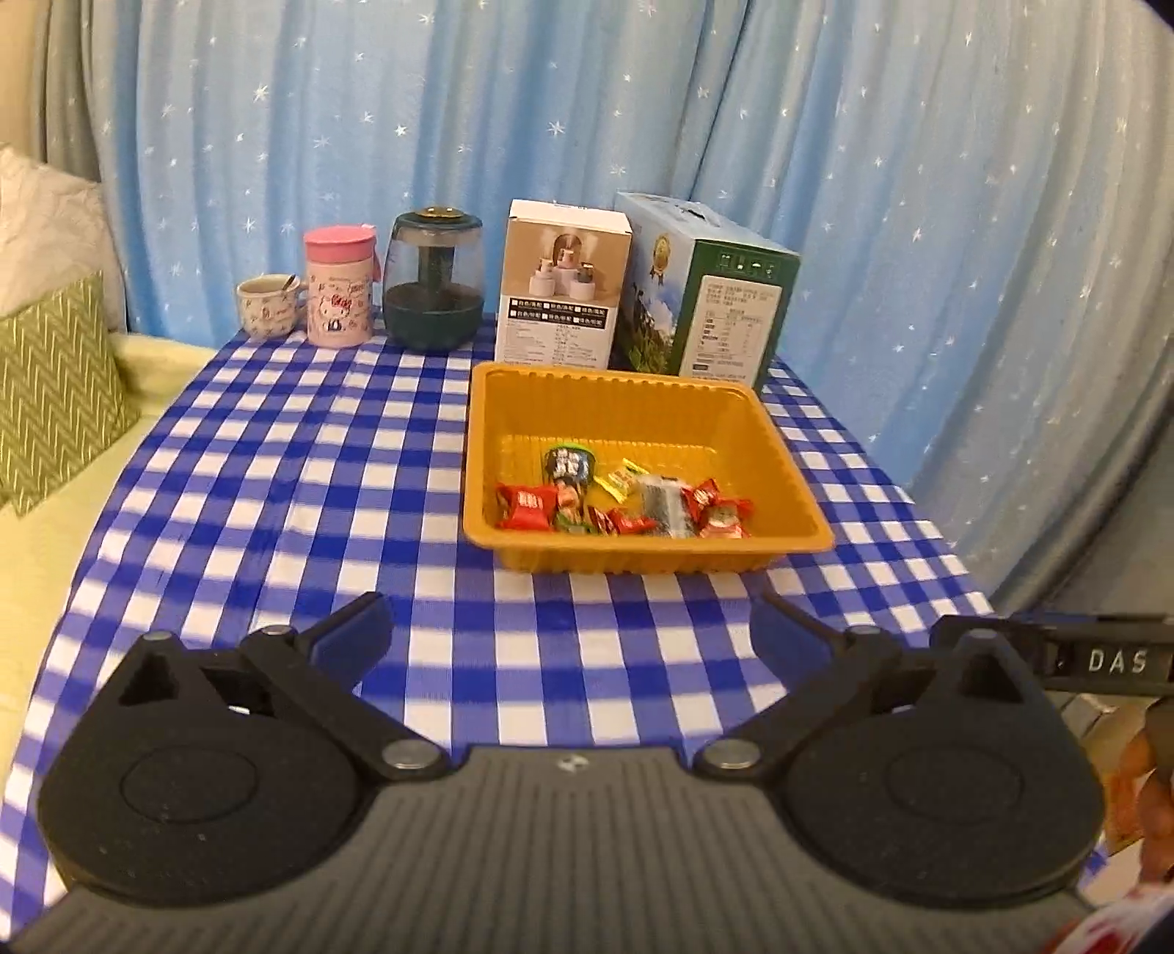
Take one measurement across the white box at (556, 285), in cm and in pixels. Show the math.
Physical size: about 13.2 cm
Edges: (502, 279), (620, 294)
Size in pixels = sqrt((620 - 502)^2 + (294 - 279)^2) = 119 px
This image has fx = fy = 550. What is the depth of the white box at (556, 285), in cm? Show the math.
Distance = focal length * physical size / size in pixels = 550 * 13.2 / 119 = 61.0 cm
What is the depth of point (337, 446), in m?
0.471
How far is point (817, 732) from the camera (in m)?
0.063
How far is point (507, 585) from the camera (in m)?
0.385
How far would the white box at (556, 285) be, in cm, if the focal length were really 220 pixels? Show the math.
Distance = focal length * physical size / size in pixels = 220 * 13.2 / 119 = 24.4 cm
